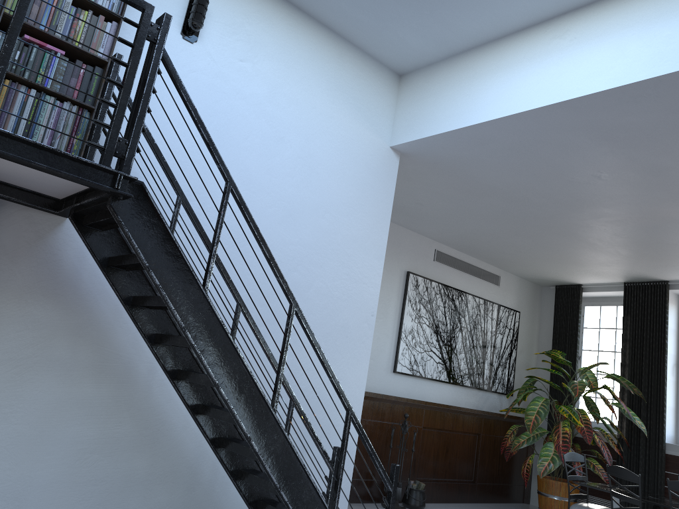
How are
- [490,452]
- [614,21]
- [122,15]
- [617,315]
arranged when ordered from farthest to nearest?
[617,315] → [490,452] → [614,21] → [122,15]

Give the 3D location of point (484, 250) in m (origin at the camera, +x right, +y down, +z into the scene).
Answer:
(1.97, 0.26, 7.98)

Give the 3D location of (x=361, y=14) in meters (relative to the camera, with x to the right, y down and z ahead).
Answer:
(0.17, -1.67, 4.52)

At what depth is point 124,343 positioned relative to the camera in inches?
137

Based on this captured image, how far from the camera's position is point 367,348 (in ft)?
15.6

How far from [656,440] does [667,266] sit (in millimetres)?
2261

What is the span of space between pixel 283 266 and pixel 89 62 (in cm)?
184

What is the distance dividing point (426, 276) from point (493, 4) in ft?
13.8

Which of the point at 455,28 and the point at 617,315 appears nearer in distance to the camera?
the point at 455,28

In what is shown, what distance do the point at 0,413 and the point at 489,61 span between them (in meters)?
3.97

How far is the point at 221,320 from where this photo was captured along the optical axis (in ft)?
9.67

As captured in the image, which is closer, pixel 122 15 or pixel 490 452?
pixel 122 15

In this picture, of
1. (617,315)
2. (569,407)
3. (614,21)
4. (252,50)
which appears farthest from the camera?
(617,315)

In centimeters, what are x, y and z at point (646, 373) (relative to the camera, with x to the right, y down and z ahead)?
(409, 190, 782)

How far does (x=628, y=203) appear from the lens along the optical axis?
5.48 metres

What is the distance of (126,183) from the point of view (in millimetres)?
2634

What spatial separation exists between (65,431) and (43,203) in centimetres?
126

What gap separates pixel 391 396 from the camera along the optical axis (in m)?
7.05

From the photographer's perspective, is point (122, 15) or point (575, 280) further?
point (575, 280)

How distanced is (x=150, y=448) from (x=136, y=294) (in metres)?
0.99

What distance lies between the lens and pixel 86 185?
2.54 m

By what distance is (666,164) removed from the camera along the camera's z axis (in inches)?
180

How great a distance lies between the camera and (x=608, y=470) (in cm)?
552
